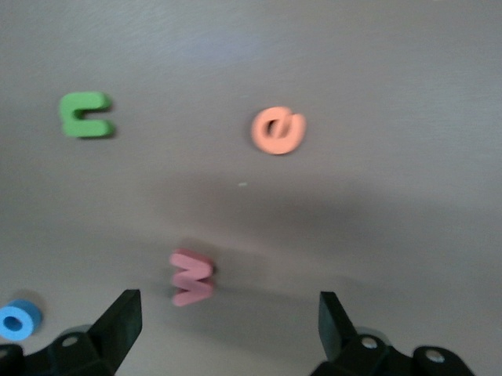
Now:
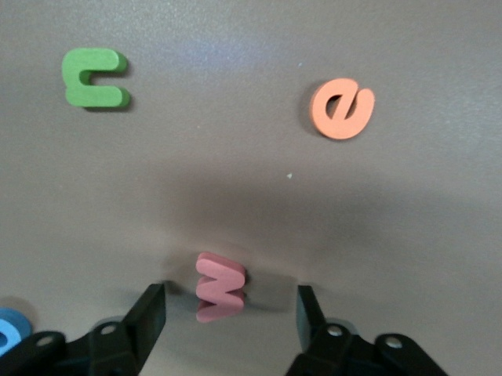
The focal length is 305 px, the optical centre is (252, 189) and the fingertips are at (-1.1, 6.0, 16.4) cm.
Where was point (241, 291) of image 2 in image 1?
[210, 278]
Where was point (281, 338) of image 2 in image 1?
[253, 314]
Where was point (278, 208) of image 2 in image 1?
[235, 210]
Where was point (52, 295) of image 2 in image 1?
[57, 288]
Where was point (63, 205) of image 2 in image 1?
[64, 214]
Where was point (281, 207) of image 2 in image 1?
[237, 210]
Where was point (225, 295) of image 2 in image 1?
[196, 283]
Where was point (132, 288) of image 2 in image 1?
[122, 278]
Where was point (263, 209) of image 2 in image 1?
[222, 211]
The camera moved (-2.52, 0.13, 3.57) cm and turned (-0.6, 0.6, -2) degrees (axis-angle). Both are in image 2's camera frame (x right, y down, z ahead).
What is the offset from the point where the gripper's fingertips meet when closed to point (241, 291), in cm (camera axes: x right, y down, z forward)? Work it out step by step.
In image 1: (210, 278)
Lens distortion: small
With the camera's turn undone = (210, 278) rotated by (0.6, -0.6, 2) degrees = (204, 273)
Disparity in x = 204 - 241 = -37 px
Pixels from centre = 204 - 252 = -48 px
Depth = (focal length · move right - pixels from centre · move ahead) / disparity = (305 · (-2.52) - (-48) · 3.57) / (-37) = (-768.6 - (-171.36)) / (-37) = -597.24 / (-37) = 16.1 cm
Right of the camera = (x - centre x) · depth / focal length = (241 - 252) · 16.1 / 305 = -0.6 cm
Down from the camera = (y - centre y) · depth / focal length = (291 - 189) · 16.1 / 305 = 5.4 cm
Offset = (right, down, depth) - fingertips = (-0.6, 5.4, 16.1) - (-1.1, 6.0, 16.4) = (0.5, -0.6, -0.3) cm
If I closed now, would that point be between the fingertips? yes
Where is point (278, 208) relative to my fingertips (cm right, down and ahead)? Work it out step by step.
In image 1: (235, 210)
Lens distortion: small
With the camera's turn undone = (235, 210) rotated by (0.6, -0.6, 2) degrees = (231, 206)
Disparity in x = 231 - 278 = -47 px
Pixels from centre = 231 - 252 = -21 px
Depth = (focal length · move right - pixels from centre · move ahead) / disparity = (305 · (-2.52) - (-21) · 3.57) / (-47) = (-768.6 - (-74.97)) / (-47) = -693.63 / (-47) = 14.8 cm
Right of the camera = (x - centre x) · depth / focal length = (278 - 252) · 14.8 / 305 = 1.3 cm
Down from the camera = (y - centre y) · depth / focal length = (208 - 189) · 14.8 / 305 = 0.9 cm
Offset = (right, down, depth) - fingertips = (1.3, 0.9, 14.8) - (-1.1, 6.0, 16.4) = (2.4, -5.1, -1.6) cm
If I closed now, would that point be between the fingertips? no
